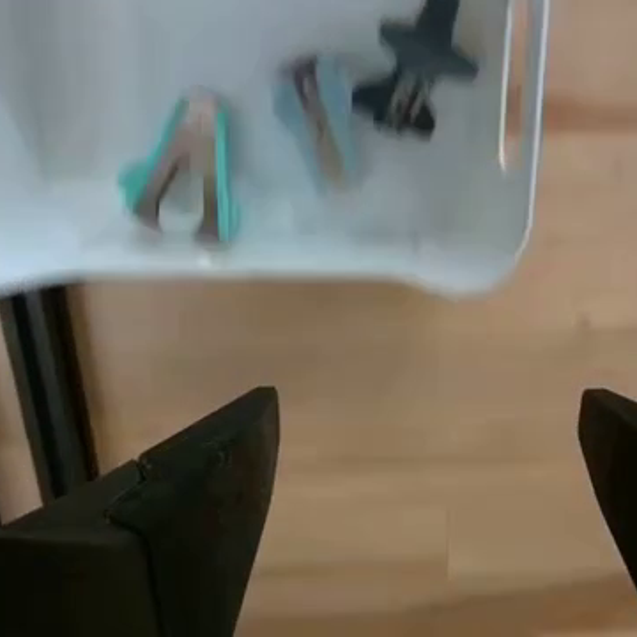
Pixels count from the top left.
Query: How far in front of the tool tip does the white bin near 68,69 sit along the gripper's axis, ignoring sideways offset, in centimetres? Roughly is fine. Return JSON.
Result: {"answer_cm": 16}
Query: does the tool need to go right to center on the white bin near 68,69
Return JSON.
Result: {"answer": false}
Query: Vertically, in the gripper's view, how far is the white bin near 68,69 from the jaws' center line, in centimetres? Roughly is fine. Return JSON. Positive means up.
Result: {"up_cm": 7}
